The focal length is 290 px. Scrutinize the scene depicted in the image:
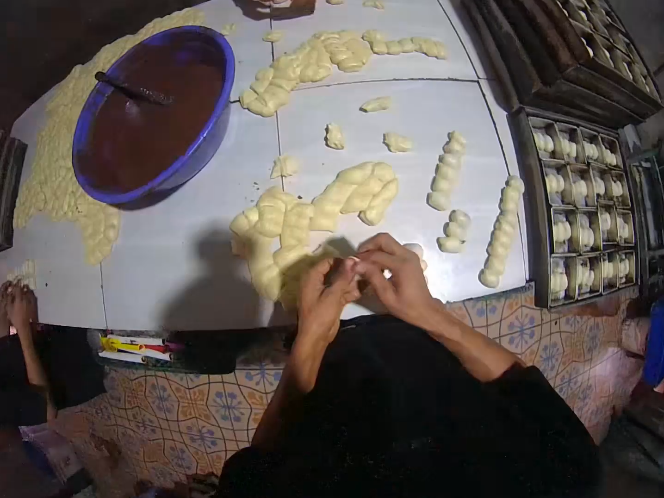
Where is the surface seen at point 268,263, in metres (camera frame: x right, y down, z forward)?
(-0.118, 0.028, 0.517)

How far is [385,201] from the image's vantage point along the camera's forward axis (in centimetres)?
52.0

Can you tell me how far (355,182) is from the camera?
0.524 metres

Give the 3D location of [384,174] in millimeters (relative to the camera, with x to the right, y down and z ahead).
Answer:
(100, -140, 520)

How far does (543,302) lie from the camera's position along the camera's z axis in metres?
0.479

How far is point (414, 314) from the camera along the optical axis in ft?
1.078

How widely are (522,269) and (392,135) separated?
398 millimetres

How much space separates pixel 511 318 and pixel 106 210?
1862mm

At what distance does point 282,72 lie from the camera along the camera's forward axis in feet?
1.771

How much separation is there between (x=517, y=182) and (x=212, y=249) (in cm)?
66.2

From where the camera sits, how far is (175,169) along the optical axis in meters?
0.394

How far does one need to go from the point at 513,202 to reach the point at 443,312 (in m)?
0.353

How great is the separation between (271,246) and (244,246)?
53mm

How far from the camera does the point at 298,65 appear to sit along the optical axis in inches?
21.20

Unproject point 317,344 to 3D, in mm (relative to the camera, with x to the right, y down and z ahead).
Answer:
(-18, 123, 349)

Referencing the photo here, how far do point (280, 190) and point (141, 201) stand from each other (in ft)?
1.178

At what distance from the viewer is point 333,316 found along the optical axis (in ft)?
1.160

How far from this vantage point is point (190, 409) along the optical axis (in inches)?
54.17
